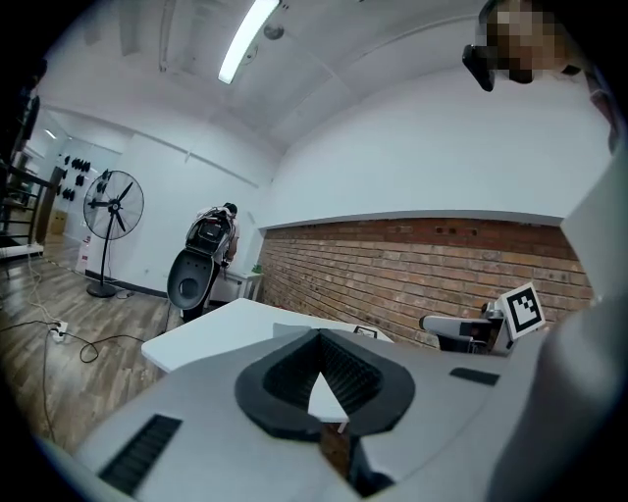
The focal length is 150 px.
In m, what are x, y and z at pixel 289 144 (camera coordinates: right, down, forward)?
(-0.498, -2.044, 2.417)

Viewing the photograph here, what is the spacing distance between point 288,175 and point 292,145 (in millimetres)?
943

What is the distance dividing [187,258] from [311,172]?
1482mm

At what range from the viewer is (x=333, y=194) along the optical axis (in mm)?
1193

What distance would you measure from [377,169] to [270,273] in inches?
65.50

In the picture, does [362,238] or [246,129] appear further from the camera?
[246,129]

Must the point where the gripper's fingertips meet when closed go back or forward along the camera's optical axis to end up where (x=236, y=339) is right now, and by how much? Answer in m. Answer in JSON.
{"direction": "forward", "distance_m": 0.254}

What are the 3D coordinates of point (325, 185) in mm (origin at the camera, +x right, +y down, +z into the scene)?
(83, -622, 1305)

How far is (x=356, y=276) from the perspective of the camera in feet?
3.265

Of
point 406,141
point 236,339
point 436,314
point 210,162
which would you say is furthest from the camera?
point 210,162

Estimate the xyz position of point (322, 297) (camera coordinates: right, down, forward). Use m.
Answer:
(0.048, 0.361, 1.160)

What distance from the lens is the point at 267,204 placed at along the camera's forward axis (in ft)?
7.483

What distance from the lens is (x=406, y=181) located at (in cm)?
74.9

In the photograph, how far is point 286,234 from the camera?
186.5 centimetres

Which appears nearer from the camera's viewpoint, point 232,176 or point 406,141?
point 406,141

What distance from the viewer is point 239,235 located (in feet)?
7.203

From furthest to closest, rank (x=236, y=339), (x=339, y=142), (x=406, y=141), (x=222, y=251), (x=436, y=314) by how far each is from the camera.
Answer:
(x=339, y=142)
(x=222, y=251)
(x=406, y=141)
(x=436, y=314)
(x=236, y=339)

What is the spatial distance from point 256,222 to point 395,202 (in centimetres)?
216.2

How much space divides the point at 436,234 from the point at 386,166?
56.1 cm

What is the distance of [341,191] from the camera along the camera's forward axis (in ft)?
3.686

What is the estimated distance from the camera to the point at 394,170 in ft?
2.702

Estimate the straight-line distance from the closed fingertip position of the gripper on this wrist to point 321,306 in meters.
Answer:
1.095

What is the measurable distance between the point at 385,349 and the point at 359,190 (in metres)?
1.083

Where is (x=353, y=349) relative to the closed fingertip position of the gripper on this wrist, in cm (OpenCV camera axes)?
(1.4, 0.4, -3.2)

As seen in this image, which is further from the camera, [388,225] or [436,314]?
[388,225]

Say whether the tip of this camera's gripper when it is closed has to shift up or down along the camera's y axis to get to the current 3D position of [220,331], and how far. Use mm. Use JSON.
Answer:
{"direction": "down", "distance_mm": 186}

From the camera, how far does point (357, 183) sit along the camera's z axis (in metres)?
1.025
